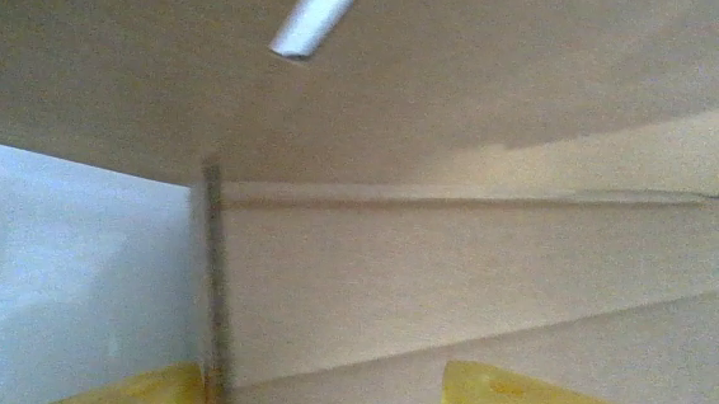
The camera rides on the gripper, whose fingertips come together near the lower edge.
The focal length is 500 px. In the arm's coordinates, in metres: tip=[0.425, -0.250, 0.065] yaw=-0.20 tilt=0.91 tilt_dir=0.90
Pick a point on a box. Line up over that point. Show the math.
Box: pixel (414, 267)
Going straight down, the gripper lands at: (236, 384)
Gap right in the image ≈ 0.060 m
Gap up in the image ≈ 0.036 m
Image right, in the arm's axes = (cos(yaw), sin(yaw)) = (cos(-0.20), sin(-0.20)) = (0.980, -0.199)
Image up, in the arm's axes = (-sin(yaw), cos(yaw)) = (0.199, 0.980)
Move = gap right × image right + gap up × image up = 0.060 × (0.980, -0.199) + 0.036 × (0.199, 0.980) = (0.066, 0.023) m
New position = tip + move = (0.425, -0.250) + (0.066, 0.023) = (0.491, -0.227) m
Length of the move = √(0.066² + 0.023²) = 0.070 m
Already lined up (within 0.02 m)? 0.070 ≥ 0.02, so no
